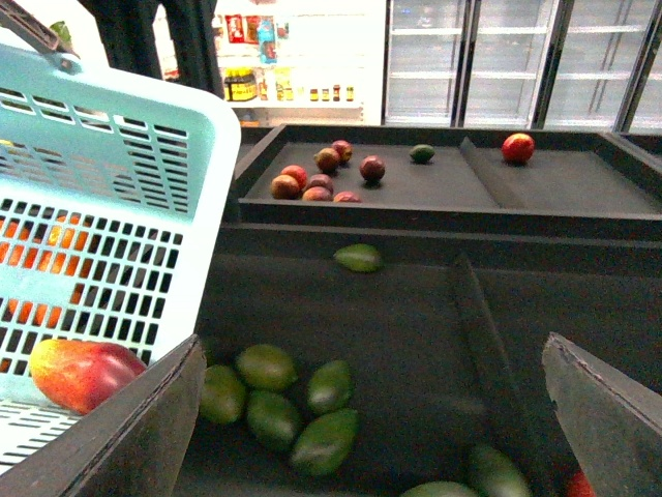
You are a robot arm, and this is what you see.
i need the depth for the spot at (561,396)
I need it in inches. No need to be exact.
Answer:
Close to 4 in.
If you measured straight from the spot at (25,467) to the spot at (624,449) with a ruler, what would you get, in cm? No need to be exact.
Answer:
They're about 10 cm apart.
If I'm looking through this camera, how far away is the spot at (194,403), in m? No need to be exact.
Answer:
Approximately 0.09 m.
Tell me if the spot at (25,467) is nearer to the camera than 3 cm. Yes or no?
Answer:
no
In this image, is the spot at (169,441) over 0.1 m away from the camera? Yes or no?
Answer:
no
